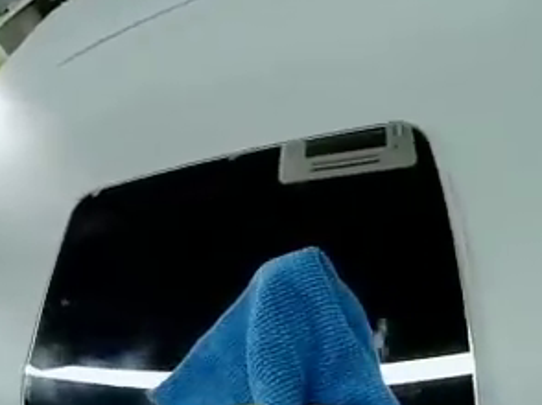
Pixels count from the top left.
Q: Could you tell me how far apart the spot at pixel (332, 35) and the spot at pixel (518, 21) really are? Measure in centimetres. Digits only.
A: 14.8
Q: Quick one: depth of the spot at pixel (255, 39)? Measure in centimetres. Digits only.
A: 31.3
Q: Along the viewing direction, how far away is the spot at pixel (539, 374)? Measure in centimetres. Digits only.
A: 10.7
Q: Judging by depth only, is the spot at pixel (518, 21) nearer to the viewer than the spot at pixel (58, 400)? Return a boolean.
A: false
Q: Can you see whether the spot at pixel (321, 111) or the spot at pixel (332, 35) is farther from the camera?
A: spot at pixel (332, 35)
